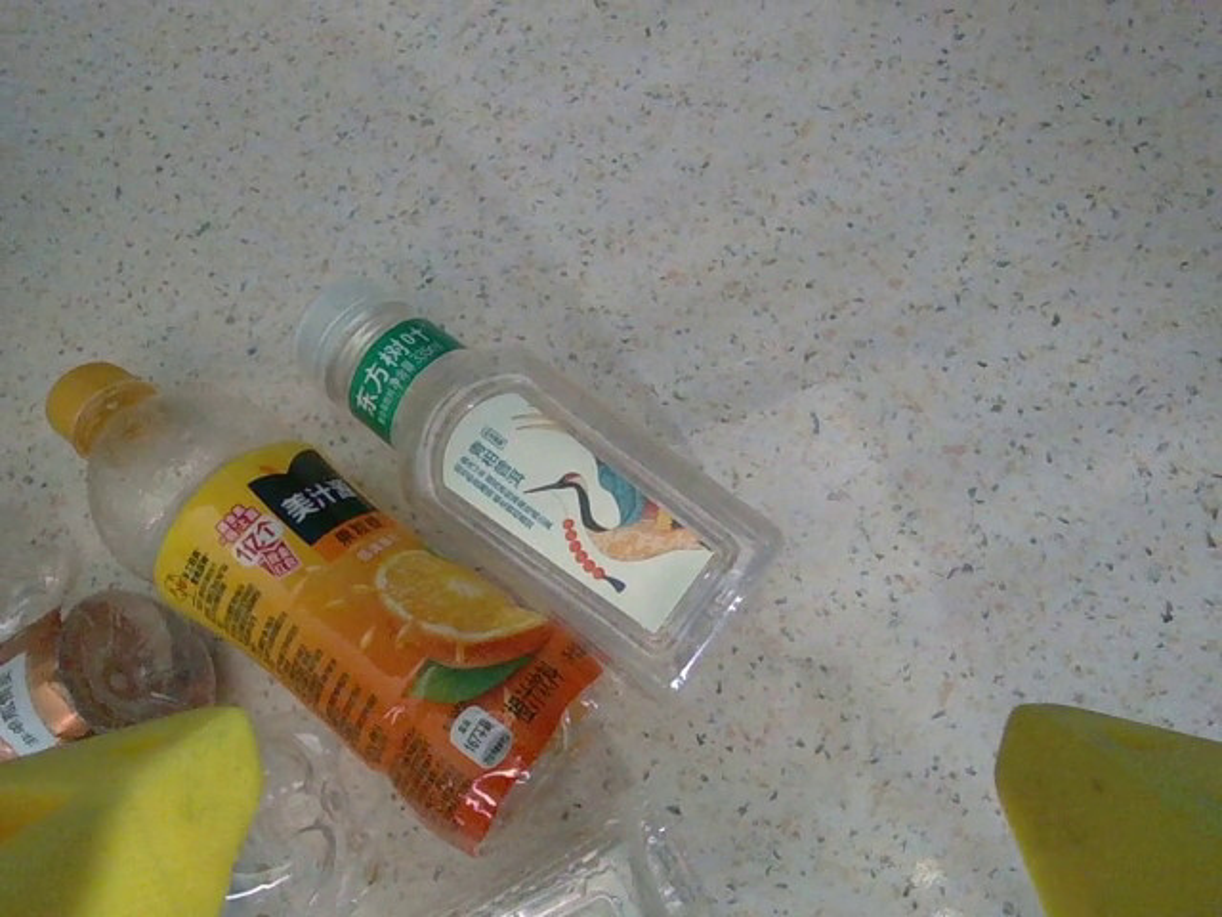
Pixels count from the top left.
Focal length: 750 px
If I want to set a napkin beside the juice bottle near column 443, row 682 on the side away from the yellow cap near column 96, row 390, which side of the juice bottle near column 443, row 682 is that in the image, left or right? right
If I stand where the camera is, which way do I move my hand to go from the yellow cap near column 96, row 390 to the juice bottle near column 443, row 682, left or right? right
